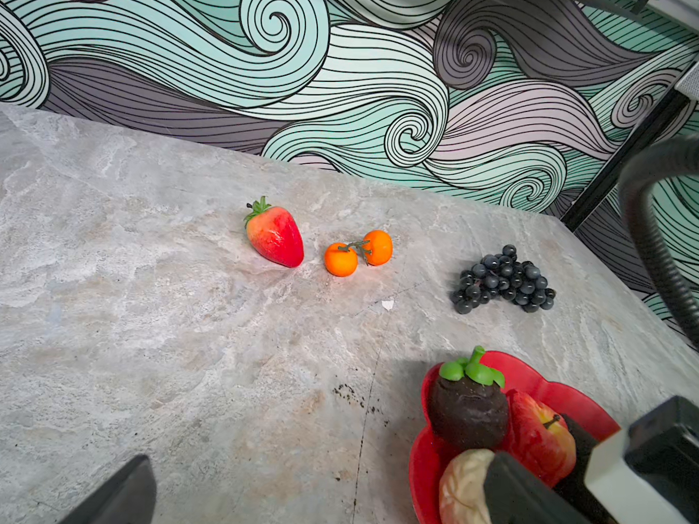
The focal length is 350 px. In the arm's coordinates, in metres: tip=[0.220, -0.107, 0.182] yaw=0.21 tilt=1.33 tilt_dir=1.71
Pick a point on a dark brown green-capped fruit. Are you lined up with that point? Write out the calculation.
Dark brown green-capped fruit: at (468, 411)
Where the gripper would land, going straight down: below the picture
Offset right in the picture ≈ 0.151 m
Offset up in the picture ≈ 0.091 m
Picture right, in the arm's axes = (cos(yaw), sin(yaw)) = (cos(0.21), sin(0.21)) = (0.978, 0.208)
Picture up, in the arm's axes = (-sin(yaw), cos(yaw)) = (-0.208, 0.978)
Move = offset right × picture right + offset up × picture up = 0.151 × (0.978, 0.208) + 0.091 × (-0.208, 0.978) = (0.129, 0.120) m
New position = tip + move = (0.220, -0.107) + (0.129, 0.120) = (0.349, 0.013) m
Length of the move = √(0.129² + 0.120²) = 0.176 m
Lined up (within 0.02 m)? 0.176 ≥ 0.02, so no
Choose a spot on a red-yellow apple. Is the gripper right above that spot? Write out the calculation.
Red-yellow apple: at (541, 443)
Where the gripper would land, going straight down: below the picture
Offset right in the picture ≈ 0.214 m
Offset up in the picture ≈ 0.079 m
Picture right, in the arm's axes = (cos(yaw), sin(yaw)) = (cos(0.21), sin(0.21)) = (0.978, 0.208)
Picture up, in the arm's axes = (-sin(yaw), cos(yaw)) = (-0.208, 0.978)
Move = offset right × picture right + offset up × picture up = 0.214 × (0.978, 0.208) + 0.079 × (-0.208, 0.978) = (0.193, 0.122) m
New position = tip + move = (0.220, -0.107) + (0.193, 0.122) = (0.413, 0.015) m
Length of the move = √(0.193² + 0.122²) = 0.228 m
Lined up (within 0.02 m)? 0.228 ≥ 0.02, so no
